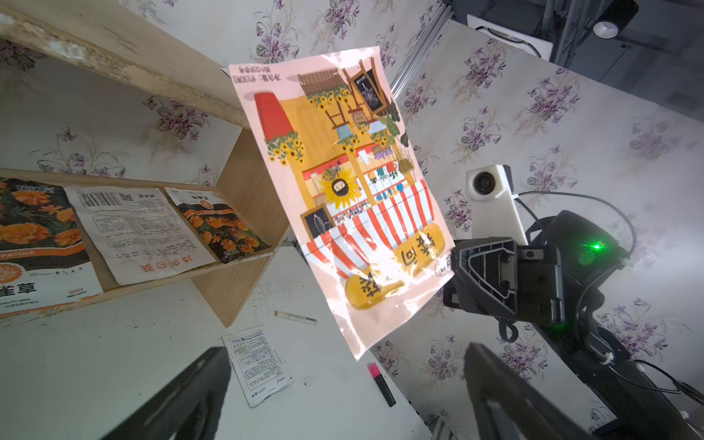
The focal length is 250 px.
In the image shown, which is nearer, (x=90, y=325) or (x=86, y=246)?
(x=86, y=246)

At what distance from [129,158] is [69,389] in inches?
14.61

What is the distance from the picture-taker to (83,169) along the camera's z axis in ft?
1.492

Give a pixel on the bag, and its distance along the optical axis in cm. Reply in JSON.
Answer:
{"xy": [351, 191], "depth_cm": 18.6}

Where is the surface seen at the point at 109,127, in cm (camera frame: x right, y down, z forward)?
(-42.8, -15.0, 44.3)

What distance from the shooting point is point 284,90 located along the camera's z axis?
0.177 metres

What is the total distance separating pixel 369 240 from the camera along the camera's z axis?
182 millimetres

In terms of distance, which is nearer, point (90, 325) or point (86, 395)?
point (86, 395)

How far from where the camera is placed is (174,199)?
409 mm

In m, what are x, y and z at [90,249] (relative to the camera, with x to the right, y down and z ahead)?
(-0.282, 0.034, 0.270)

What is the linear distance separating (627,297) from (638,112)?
1.379 ft

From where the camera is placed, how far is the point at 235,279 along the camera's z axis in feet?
1.715

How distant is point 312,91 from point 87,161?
521mm

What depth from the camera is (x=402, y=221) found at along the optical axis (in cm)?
19.8

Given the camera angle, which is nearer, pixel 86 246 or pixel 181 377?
pixel 181 377

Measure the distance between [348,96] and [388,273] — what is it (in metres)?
0.137

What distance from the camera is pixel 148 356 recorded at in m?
0.415

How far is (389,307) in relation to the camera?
17.7 centimetres

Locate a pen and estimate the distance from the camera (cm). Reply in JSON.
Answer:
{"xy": [296, 316], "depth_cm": 68.9}

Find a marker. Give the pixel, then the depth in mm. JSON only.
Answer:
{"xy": [380, 384], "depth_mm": 681}
